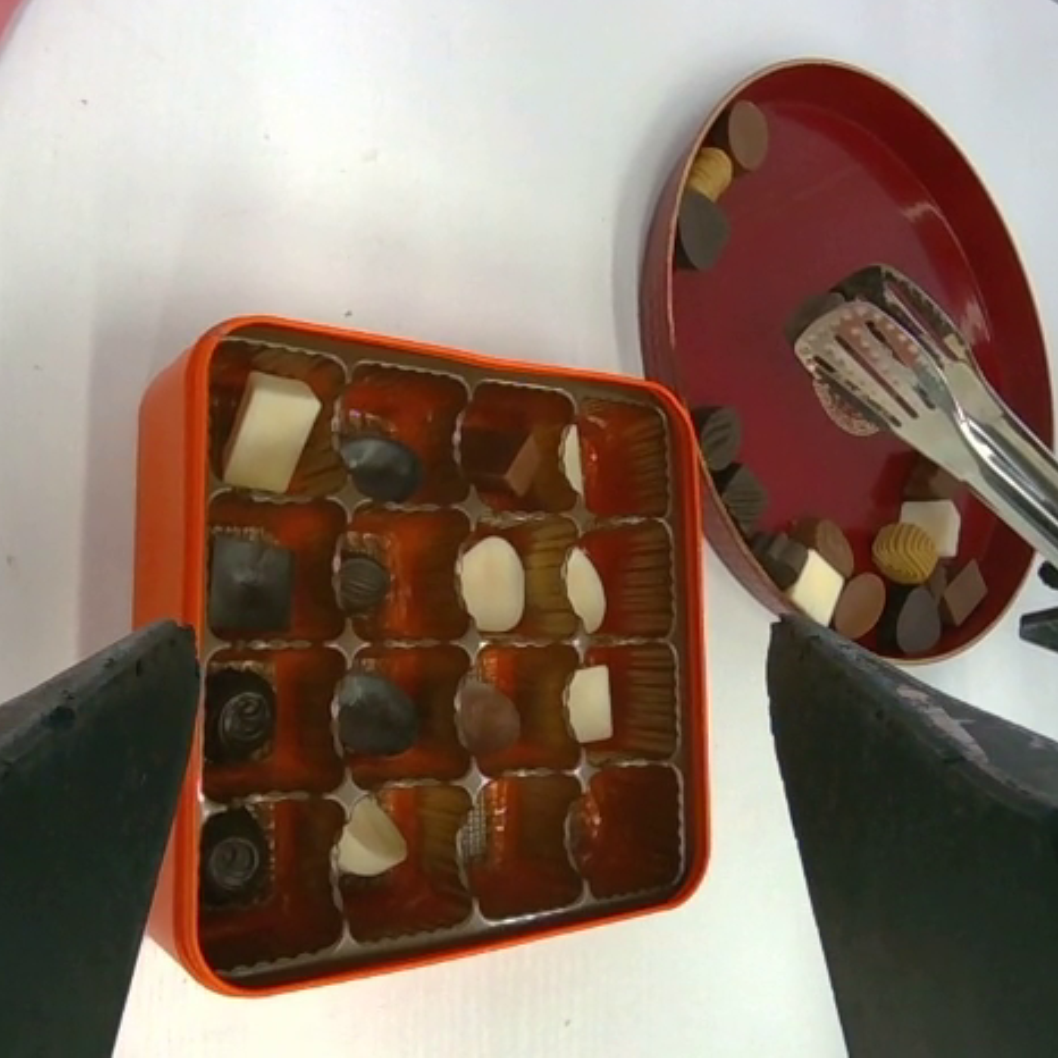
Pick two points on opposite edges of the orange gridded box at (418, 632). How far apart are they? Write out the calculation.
Physical span ~ 18.3 cm
Edges: (411, 343), (427, 961)
Span in pixels = sqrt((427 - 411)**2 + (961 - 343)**2) = 618 px
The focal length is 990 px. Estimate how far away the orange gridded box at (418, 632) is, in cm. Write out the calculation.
Distance from the camera = focal length * physical span / span in pixels = 990 * 18.3 / 618 = 29.3 cm
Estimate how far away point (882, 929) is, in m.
0.106
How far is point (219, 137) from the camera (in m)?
0.331
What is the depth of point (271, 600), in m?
0.301
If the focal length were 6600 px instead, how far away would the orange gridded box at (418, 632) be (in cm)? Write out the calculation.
Distance from the camera = focal length * physical span / span in pixels = 6600 * 18.3 / 618 = 195.4 cm
